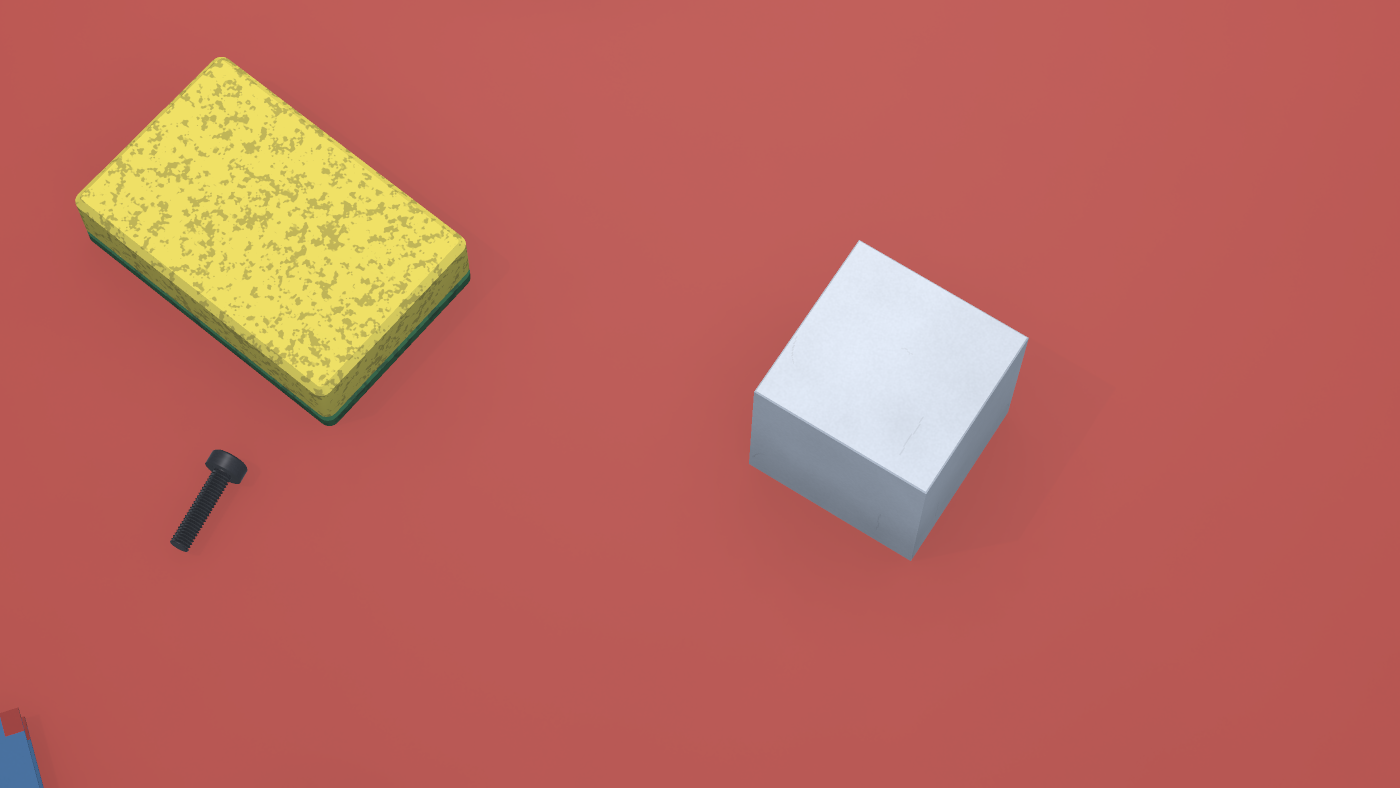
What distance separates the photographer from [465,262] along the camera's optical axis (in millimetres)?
857

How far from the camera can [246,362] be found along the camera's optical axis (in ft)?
2.81

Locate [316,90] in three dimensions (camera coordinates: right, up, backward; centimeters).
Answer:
(-11.6, 9.2, -89.5)

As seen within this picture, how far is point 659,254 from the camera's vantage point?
2.871ft

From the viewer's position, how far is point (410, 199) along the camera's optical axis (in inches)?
33.64

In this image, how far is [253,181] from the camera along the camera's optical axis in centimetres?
85.5

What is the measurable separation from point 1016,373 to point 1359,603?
118 millimetres

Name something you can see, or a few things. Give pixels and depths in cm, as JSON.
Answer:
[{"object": "sponge", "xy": [275, 239], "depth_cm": 84.8}, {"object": "block", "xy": [884, 399], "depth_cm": 79.9}]

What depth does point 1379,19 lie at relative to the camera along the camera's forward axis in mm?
909

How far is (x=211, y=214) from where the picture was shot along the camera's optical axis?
2.790 feet

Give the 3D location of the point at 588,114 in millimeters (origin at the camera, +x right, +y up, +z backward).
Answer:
(-34, 84, -893)

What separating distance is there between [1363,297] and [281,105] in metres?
0.32

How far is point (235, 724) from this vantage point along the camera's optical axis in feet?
2.69

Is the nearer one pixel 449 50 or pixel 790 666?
pixel 790 666

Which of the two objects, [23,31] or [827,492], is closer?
[827,492]

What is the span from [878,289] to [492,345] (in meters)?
0.12

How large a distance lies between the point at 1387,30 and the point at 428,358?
12.22 inches
